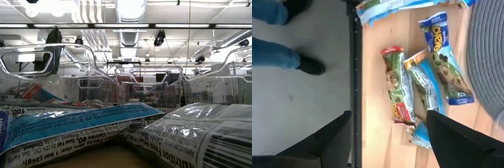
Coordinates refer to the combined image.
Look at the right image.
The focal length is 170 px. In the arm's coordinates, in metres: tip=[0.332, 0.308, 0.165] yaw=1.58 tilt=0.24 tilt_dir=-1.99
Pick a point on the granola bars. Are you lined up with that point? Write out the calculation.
Granola bars: pixel (420, 86)
Where the gripper would land: (407, 75)
Error right in the image ≈ 0.020 m
Error up in the image ≈ -0.016 m
Image right, in the arm's axes = (cos(yaw), sin(yaw)) = (cos(1.58), sin(1.58)) = (-0.009, 1.000)
Image up, in the arm's axes = (-sin(yaw), cos(yaw)) = (-1.000, -0.009)
Move = error right × image right + error up × image up = 0.020 × (-0.009, 1.000) + (-0.016) × (-1.000, -0.009) = (0.016, 0.020) m
Target = tip + move = (0.332, 0.308) + (0.016, 0.020) = (0.348, 0.328) m
Length of the move = √(0.016² + 0.020²) = 0.026 m
Lined up (within 0.02 m)? 0.026 ≥ 0.02, so no
